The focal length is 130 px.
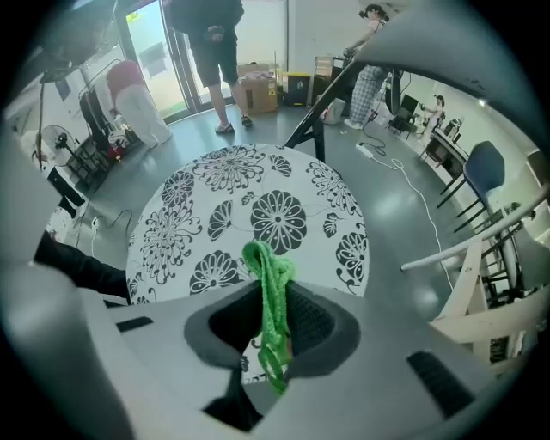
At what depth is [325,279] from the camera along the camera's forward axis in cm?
13.9

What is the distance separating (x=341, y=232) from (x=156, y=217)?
0.301 metres

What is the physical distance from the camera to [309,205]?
192 mm

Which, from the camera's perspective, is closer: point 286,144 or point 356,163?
point 286,144

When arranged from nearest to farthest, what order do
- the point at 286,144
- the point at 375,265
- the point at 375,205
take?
the point at 286,144 < the point at 375,265 < the point at 375,205

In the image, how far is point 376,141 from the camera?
1.166 m

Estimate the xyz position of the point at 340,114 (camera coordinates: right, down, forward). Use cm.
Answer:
(78.4, -124.0, 119.8)

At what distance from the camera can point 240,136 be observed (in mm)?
1141

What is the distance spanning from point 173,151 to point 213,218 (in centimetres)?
153.8

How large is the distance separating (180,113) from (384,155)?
3083mm

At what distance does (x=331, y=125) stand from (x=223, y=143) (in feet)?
4.045

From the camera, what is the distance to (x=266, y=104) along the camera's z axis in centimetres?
140.4

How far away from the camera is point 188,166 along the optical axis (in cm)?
23.8

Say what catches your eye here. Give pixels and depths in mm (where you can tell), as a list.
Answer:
- seat (249,215): 192 mm
- cloth (265,266): 103 mm
- blue chair (482,168)

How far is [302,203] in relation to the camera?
0.196 meters

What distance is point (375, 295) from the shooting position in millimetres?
455

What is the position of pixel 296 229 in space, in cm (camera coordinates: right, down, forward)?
(3.1, 1.4, 17.8)

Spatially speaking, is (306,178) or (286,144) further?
(286,144)
